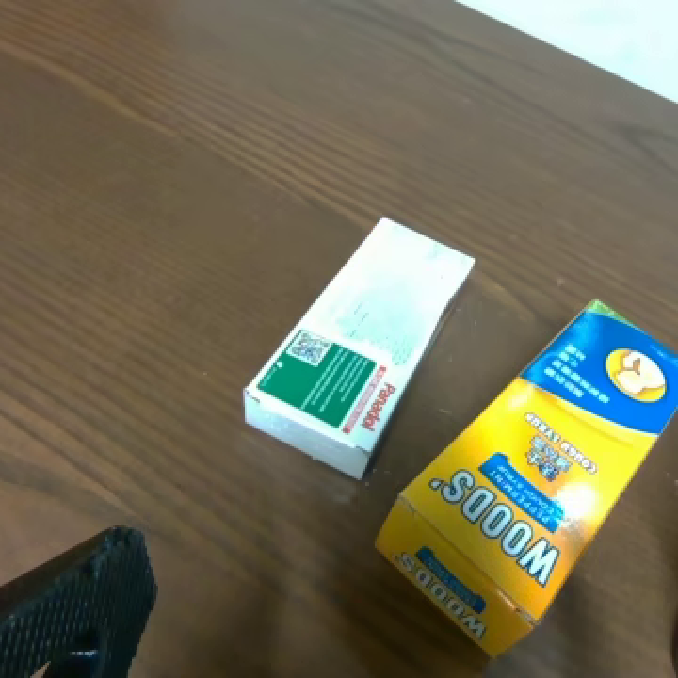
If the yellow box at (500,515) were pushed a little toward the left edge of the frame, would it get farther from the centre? no
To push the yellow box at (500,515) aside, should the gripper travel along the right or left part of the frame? right
